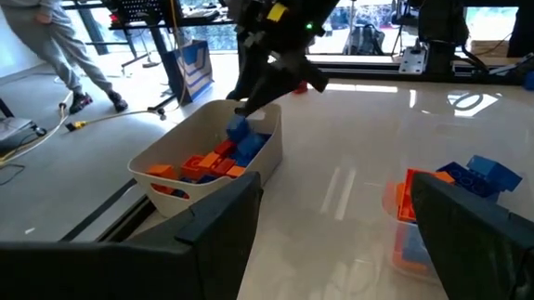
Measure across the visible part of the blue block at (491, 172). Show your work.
Real size ≈ 5.6 cm
Endpoints: (470, 160), (515, 186)
Apparent size = √((515 - 470)² + (186 - 160)²) = 52 px
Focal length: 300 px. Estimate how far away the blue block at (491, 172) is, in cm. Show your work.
Distance from the camera = focal length × real size / apparent size = 300 × 5.6 / 52 = 32.3 cm
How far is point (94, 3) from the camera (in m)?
3.566
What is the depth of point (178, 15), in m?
2.219
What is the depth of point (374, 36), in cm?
335.8
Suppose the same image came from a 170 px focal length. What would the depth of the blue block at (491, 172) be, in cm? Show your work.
Distance from the camera = focal length × real size / apparent size = 170 × 5.6 / 52 = 18.3 cm
